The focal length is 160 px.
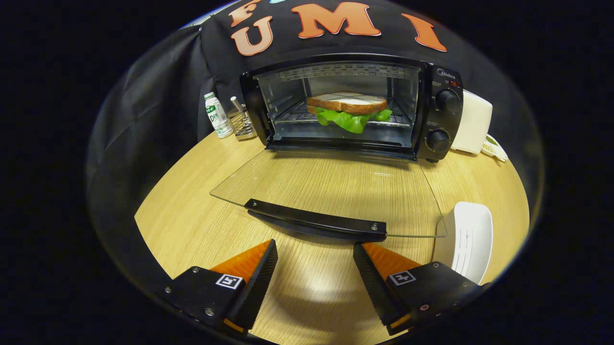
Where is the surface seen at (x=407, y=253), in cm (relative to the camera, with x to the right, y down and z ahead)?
(10.6, 9.5, 13.3)

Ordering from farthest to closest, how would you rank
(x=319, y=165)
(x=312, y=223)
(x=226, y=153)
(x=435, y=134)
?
(x=226, y=153) → (x=319, y=165) → (x=435, y=134) → (x=312, y=223)

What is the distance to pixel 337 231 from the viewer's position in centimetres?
13.4

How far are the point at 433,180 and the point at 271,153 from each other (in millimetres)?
313

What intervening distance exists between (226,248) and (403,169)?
0.983ft

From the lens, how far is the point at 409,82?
158mm

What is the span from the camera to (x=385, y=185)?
210mm

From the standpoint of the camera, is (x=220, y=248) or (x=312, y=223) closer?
(x=312, y=223)

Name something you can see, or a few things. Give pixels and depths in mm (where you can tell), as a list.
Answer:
- small white bottle (217,115): 382 mm
- desk (192,225): 218 mm
- black oven (352,105)
- white dish (467,244)
- white appliance (472,122)
- wire holder (241,124)

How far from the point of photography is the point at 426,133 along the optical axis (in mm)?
170

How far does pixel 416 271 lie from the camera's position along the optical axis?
6.3cm

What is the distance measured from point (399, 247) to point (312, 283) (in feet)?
0.345

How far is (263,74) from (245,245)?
286mm

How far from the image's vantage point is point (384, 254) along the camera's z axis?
104 millimetres

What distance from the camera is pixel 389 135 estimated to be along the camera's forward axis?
23.3cm

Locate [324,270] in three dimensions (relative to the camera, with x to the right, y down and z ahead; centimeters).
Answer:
(1.3, 10.9, 13.7)

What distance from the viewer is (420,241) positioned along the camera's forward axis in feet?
0.451

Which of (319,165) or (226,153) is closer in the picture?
(319,165)
